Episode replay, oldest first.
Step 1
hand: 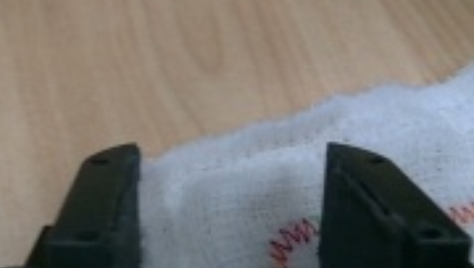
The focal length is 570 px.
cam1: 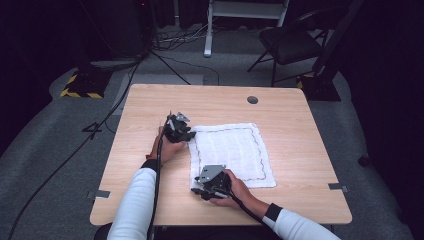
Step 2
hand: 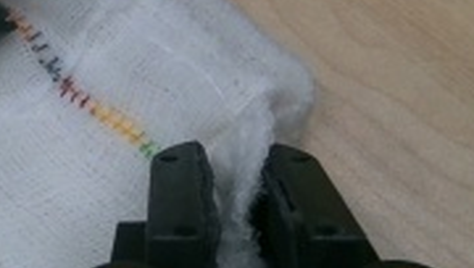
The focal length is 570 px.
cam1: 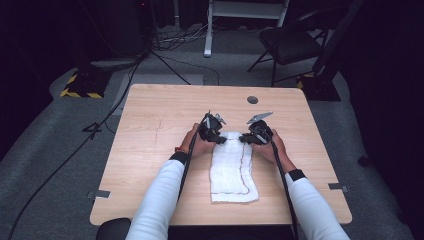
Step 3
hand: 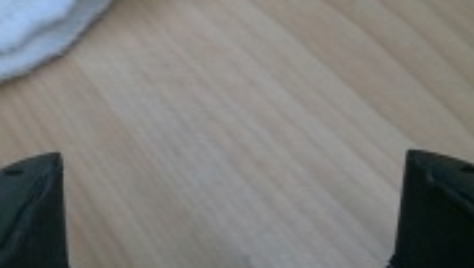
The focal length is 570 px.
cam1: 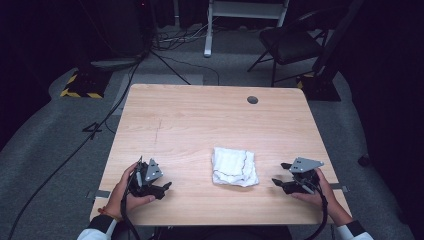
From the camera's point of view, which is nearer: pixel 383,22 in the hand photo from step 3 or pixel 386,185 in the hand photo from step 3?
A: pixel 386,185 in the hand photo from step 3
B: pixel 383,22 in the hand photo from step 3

A

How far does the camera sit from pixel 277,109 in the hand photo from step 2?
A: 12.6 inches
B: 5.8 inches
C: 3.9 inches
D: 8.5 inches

C

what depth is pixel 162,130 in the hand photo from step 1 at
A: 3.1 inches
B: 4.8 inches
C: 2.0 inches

B

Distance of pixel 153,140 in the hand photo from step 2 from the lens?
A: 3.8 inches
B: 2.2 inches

A

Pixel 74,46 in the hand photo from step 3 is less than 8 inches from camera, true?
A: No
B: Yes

B

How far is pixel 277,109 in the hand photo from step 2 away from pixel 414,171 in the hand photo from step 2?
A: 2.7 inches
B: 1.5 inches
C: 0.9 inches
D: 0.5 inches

B

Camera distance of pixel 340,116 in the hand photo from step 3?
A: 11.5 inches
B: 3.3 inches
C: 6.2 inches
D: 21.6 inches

C

